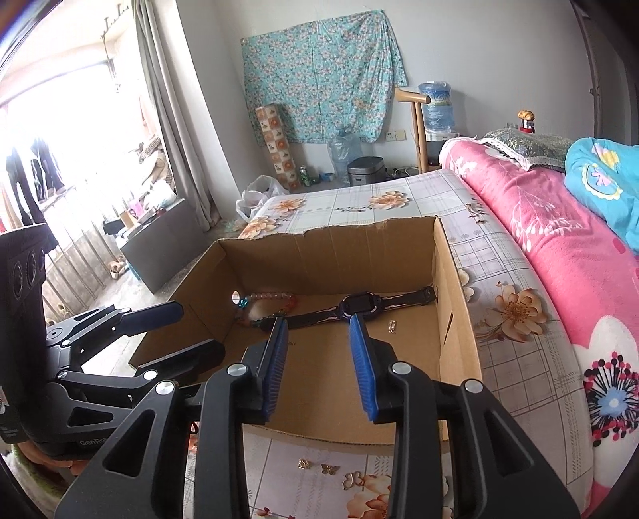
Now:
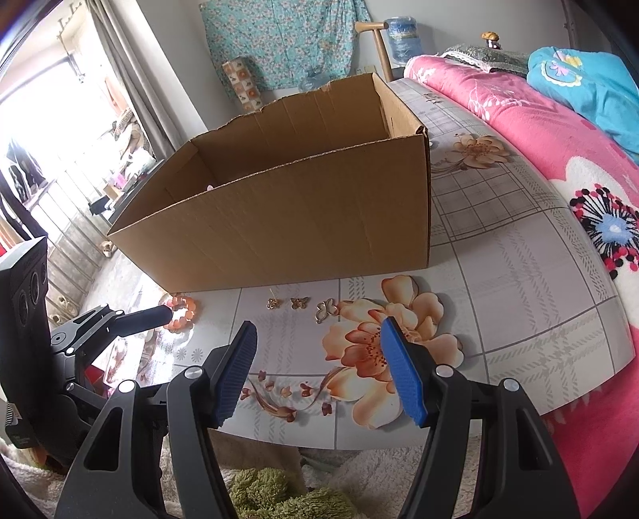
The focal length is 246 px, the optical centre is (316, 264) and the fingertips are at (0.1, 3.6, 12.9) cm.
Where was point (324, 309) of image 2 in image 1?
[351, 479]
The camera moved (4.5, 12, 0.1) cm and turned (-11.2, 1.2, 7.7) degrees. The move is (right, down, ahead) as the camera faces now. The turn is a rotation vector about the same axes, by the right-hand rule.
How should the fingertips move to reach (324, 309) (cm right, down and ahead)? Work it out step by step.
Same point in image 1: (351, 479)
Lens distortion: too large to triangulate
Depth ≈ 19.2 cm
Right of the camera = (x - centre x) · depth / focal length = (324 - 316) · 19.2 / 246 = 0.6 cm
Down from the camera = (y - centre y) · depth / focal length = (309 - 264) · 19.2 / 246 = 3.5 cm
Offset = (right, down, depth) - fingertips = (0.6, 3.5, 19.2) - (0.1, 3.6, 12.9) = (0.5, -0.1, 6.3) cm
Would closing now pinch that exact spot? no
